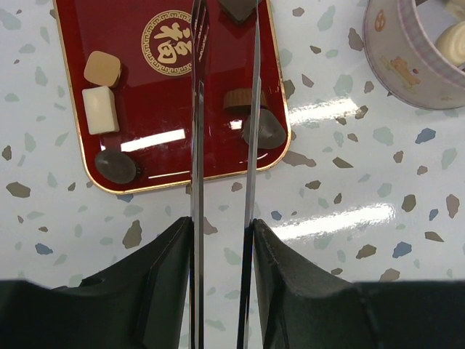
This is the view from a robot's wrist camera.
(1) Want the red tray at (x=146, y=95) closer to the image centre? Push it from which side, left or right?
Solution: left
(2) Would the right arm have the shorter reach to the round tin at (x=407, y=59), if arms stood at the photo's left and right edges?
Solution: yes
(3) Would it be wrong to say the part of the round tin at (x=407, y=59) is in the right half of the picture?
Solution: no
